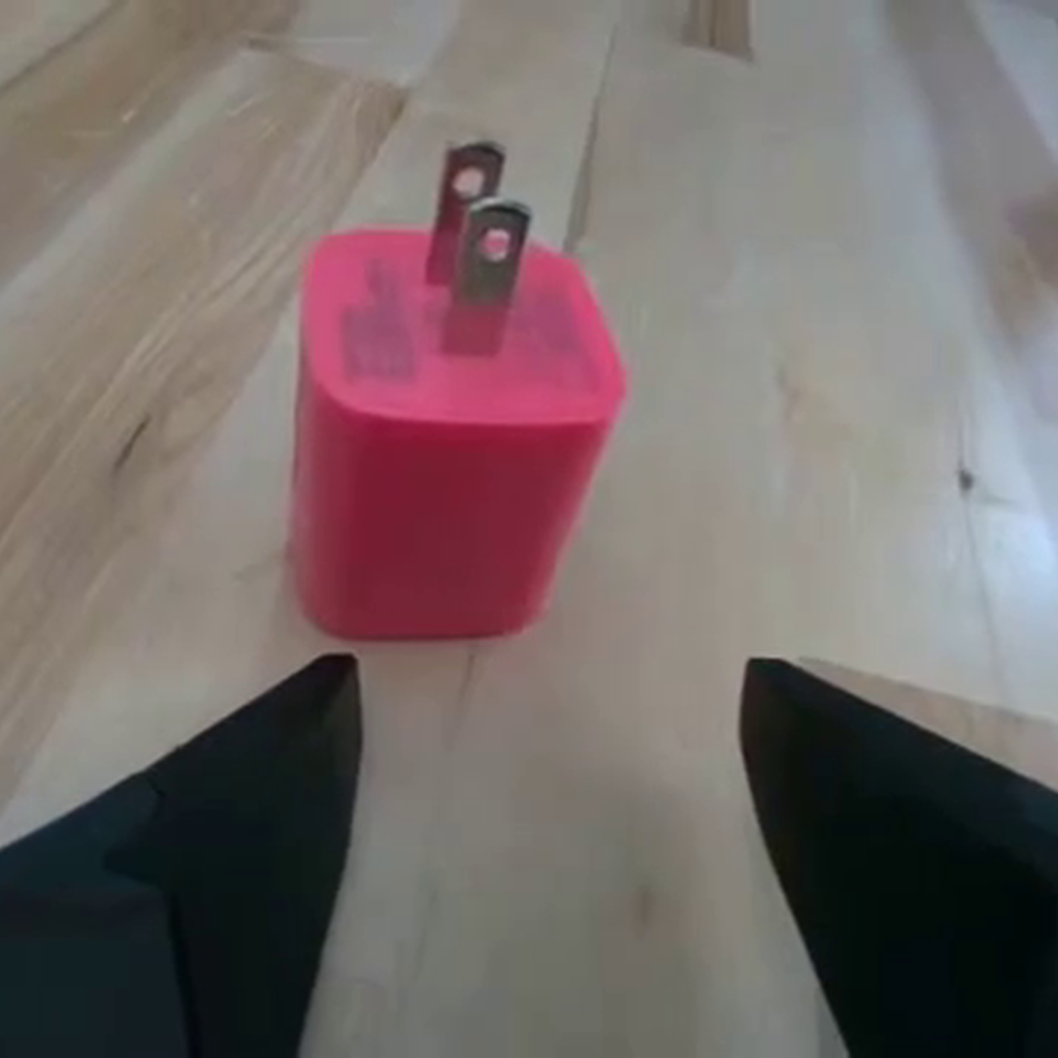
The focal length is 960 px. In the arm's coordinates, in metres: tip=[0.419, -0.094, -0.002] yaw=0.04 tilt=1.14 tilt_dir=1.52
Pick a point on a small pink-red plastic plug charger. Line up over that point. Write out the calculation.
Small pink-red plastic plug charger: at (454, 442)
Spot straight below the gripper: (540, 738)
Offset right in the picture: about -0.018 m
Offset up in the picture: about 0.010 m
Picture right, in the arm's axes = (cos(yaw), sin(yaw)) = (cos(0.04), sin(0.04)) = (0.999, 0.040)
Picture up, in the arm's axes = (-sin(yaw), cos(yaw)) = (-0.040, 0.999)
Move = offset right * picture right + offset up * picture up = -0.018 * (0.999, 0.040) + 0.010 * (-0.040, 0.999) = (-0.018, 0.009) m
Target = tip + move = (0.419, -0.094) + (-0.018, 0.009) = (0.401, -0.085) m
Length of the move = sqrt((-0.018)^2 + 0.009^2) = 0.02012 m
Lined up already (within 0.02 m)? 0.02012 >= 0.02, so no
